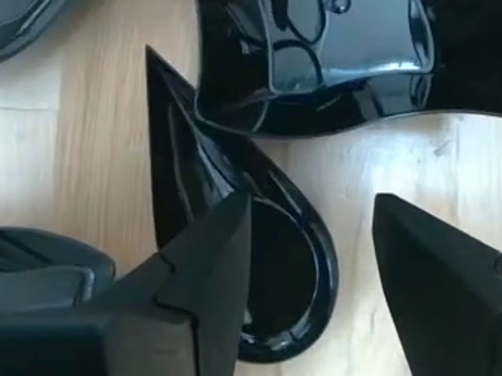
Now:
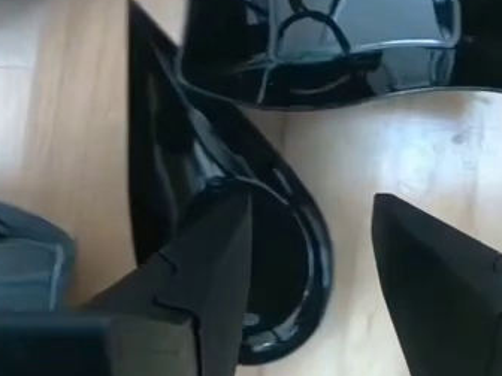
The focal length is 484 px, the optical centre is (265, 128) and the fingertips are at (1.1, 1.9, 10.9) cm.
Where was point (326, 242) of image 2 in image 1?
[330, 250]
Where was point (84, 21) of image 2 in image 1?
[101, 67]
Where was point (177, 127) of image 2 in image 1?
[194, 156]
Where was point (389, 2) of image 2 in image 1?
[371, 36]
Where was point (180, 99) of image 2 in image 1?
[198, 133]
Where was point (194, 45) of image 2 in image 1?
[206, 83]
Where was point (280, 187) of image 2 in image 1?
[289, 205]
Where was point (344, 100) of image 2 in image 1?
[338, 127]
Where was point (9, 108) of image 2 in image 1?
[38, 146]
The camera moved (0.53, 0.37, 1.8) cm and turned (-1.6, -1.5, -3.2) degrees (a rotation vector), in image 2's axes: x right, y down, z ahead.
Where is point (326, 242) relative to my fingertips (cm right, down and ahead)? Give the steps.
In image 1: (330, 250)
Lens distortion: small
Without the rotation = (330, 250) rotated by (1.6, 1.5, 3.2) degrees = (336, 240)
Parallax in x = 336 − 326 = 10 px
Pixels from centre = 336 − 265 = 71 px
Depth = (focal length × move right − pixels from centre × move ahead) ÷ parallax = (484 × 0.53 − 71 × 1.8) ÷ 10 = (256.52 − 127.8) ÷ 10 = 128.72 ÷ 10 = 12.9 cm
Right of the camera = (x − centre x) × depth ÷ focal length = (326 − 265) × 12.9 ÷ 484 = 1.6 cm
Down from the camera = (y − centre y) × depth ÷ focal length = (242 − 128) × 12.9 ÷ 484 = 3.0 cm
Offset = (right, down, depth) − fingertips = (1.6, 3.0, 12.9) − (1.1, 1.9, 10.9) = (0.5, 1.1, 2.0) cm
Between the fingers? no
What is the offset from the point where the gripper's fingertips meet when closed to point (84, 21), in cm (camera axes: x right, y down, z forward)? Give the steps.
In image 1: (101, 67)
Lens distortion: small
Without the rotation = (101, 67) rotated by (1.6, 1.5, 3.2) degrees = (118, 45)
Parallax in x = 118 − 84 = 34 px
Pixels from centre = 118 − 265 = -147 px
Depth = (focal length × move right − pixels from centre × move ahead) ÷ parallax = (484 × 0.53 − (-147) × 1.8) ÷ 34 = (256.52 − (-264.6)) ÷ 34 = 521.12 ÷ 34 = 15.3 cm
Right of the camera = (x − centre x) × depth ÷ focal length = (84 − 265) × 15.3 ÷ 484 = -5.7 cm
Down from the camera = (y − centre y) × depth ÷ focal length = (21 − 128) × 15.3 ÷ 484 = -3.4 cm
Offset = (right, down, depth) − fingertips = (-5.7, -3.4, 15.3) − (1.1, 1.9, 10.9) = (-6.8, -5.3, 4.4) cm
Between the fingers? no
